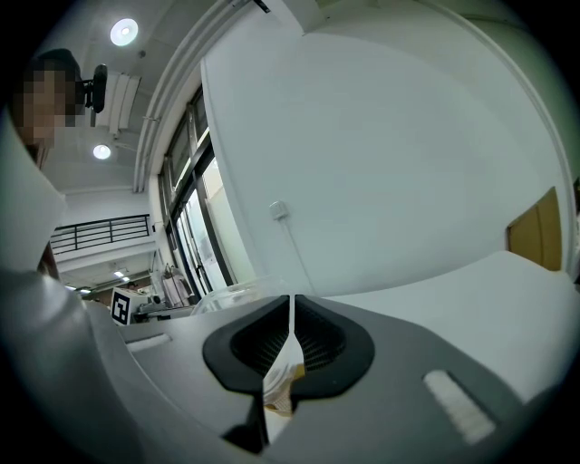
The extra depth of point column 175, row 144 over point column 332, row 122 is 1.92 meters.
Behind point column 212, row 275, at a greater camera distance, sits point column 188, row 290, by 0.46 meters.
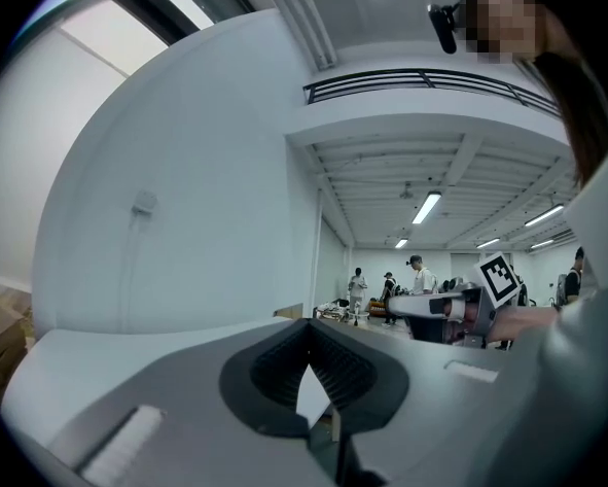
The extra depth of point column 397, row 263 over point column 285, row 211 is 3.09 meters.
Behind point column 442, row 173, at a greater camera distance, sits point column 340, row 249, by 3.00 meters.
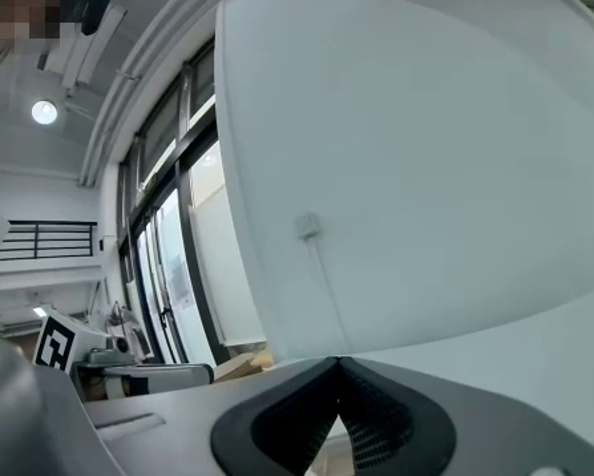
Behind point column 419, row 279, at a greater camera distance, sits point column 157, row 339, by 1.59 meters.
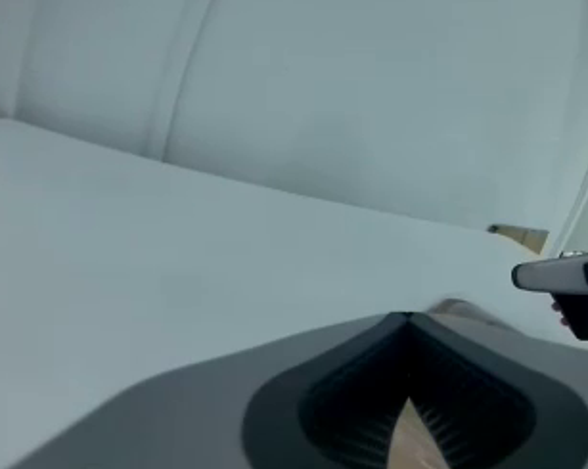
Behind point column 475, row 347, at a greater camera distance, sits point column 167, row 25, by 0.35 meters.
